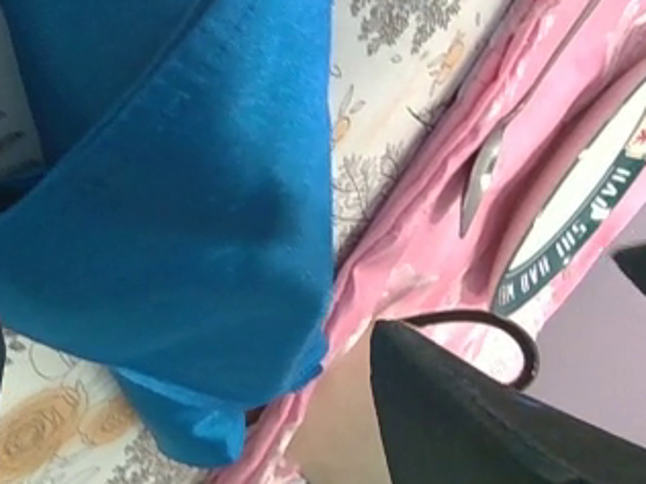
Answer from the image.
- the spot at (56, 203) further than 0.25 m from cam
(yes/no)
- no
- Estimate the real-world distance between the spot at (238, 9) and the spot at (56, 203). [metres] Answer in a sentence.
- They're about 0.043 m apart.
- From the camera, how far is the spot at (13, 97)? [metres] Answer in a sentence.
- The spot at (13, 97) sits about 0.145 m away.
- Which is more close to camera, the spot at (473, 256) or the spot at (66, 382)? Answer in a sentence.
- The spot at (66, 382) sits closer.
- how far away is the spot at (78, 25) from the camera in this shot
[metres] Tell me briefly.
- Maybe 0.112 m.
- What is the distance between the camera and the spot at (238, 9)? [metres] Tell me briefly.
- Depth: 0.111 m.
- Please tell me the depth of the spot at (172, 260) as seen from the camera. [metres] Tell me briefly.
- Around 0.148 m.
- what's the real distance the spot at (172, 260) to the spot at (13, 97)
[metres] Tell me briefly.
- Estimated: 0.044 m.
